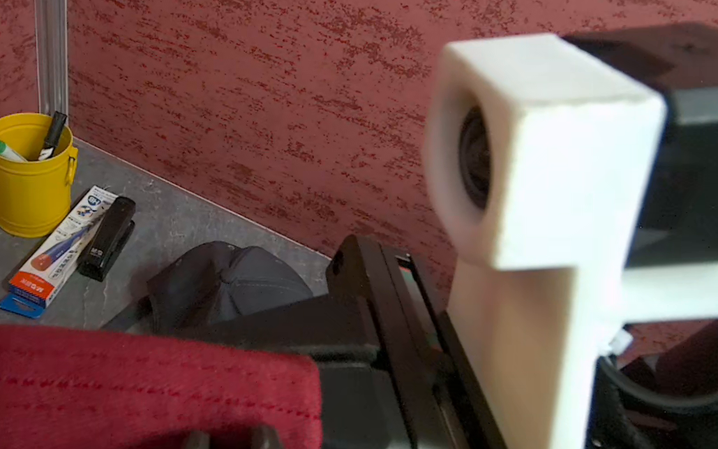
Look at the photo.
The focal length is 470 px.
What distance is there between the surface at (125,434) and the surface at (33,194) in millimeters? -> The distance separating the surface at (125,434) and the surface at (33,194) is roughly 510 millimetres.
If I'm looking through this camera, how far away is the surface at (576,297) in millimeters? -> Along the camera's viewing axis, the surface at (576,297) is 88 millimetres out.
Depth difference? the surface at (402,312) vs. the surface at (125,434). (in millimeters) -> The range offset of the surface at (402,312) beyond the surface at (125,434) is 52 millimetres.
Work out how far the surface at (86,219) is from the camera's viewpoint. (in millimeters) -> The picture puts the surface at (86,219) at a depth of 541 millimetres.
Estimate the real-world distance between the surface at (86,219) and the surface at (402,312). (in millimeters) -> Going straight from the surface at (86,219) to the surface at (402,312) covers 539 millimetres.
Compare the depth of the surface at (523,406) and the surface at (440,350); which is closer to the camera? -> For the surface at (523,406) versus the surface at (440,350), closer to the camera is the surface at (523,406).
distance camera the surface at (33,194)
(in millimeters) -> From where the picture was taken, the surface at (33,194) is about 470 millimetres away.
